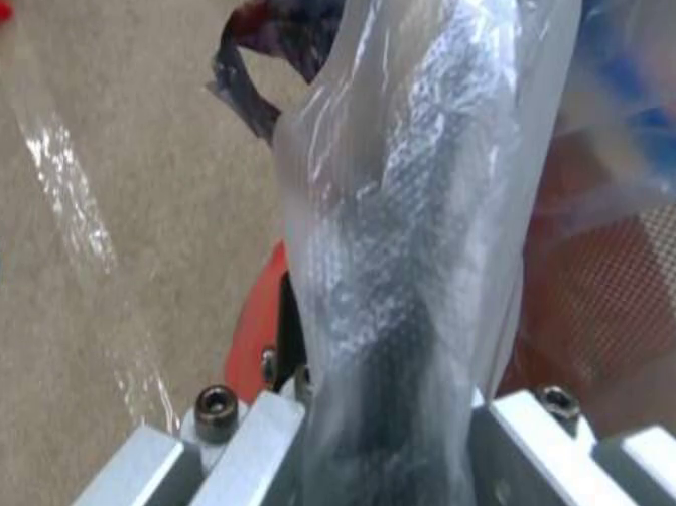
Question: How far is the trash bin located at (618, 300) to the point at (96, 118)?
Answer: 524 millimeters

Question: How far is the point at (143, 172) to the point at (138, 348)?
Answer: 153 millimeters

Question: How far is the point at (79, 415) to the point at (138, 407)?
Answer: 52 millimeters

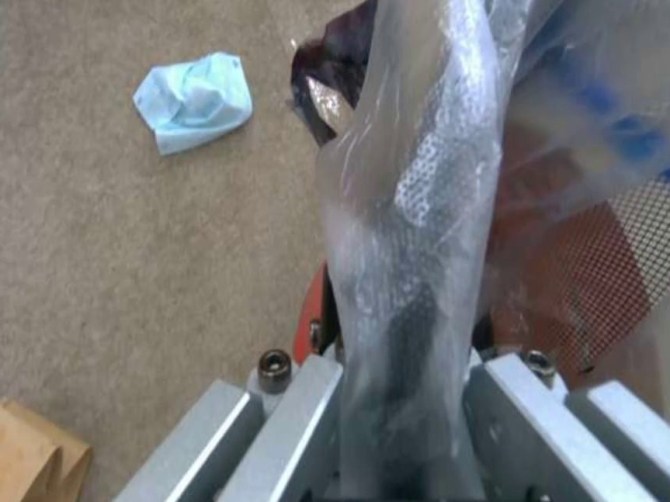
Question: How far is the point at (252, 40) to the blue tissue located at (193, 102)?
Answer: 115 millimeters

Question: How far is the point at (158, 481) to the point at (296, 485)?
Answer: 23 millimeters

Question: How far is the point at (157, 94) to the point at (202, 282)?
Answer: 169 millimeters

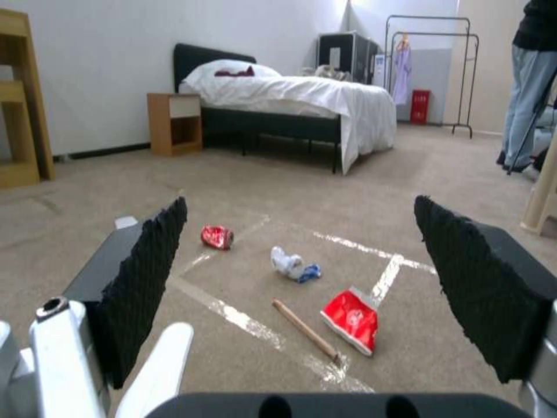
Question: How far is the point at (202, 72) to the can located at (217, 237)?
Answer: 2275 millimeters

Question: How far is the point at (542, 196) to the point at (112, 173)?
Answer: 2675 millimeters

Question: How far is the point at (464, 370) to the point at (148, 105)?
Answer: 2854 millimeters

